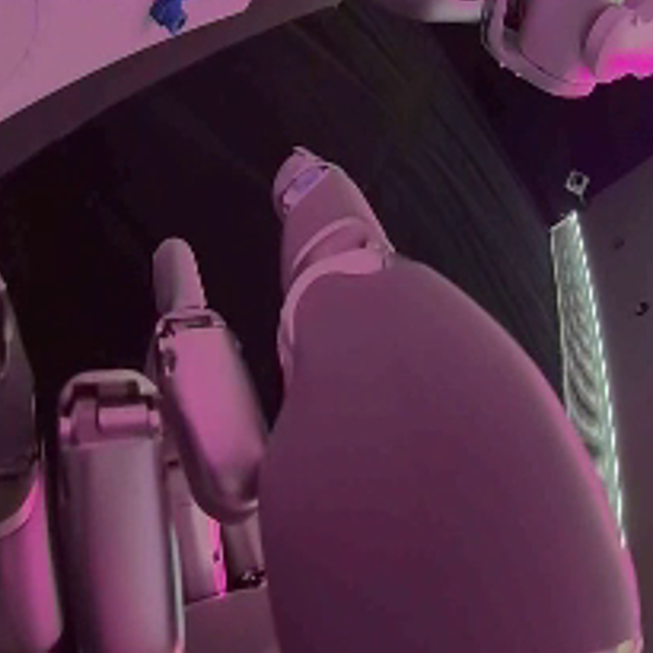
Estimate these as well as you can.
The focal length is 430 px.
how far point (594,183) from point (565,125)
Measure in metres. Around 0.36 meters.
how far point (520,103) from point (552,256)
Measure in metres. Around 0.79 meters.
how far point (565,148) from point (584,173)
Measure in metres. Around 0.19 meters.
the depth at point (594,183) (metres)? Around 2.39 meters.
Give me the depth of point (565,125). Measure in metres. Around 2.30 meters.
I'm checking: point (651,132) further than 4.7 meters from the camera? No.
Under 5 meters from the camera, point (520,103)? Yes.
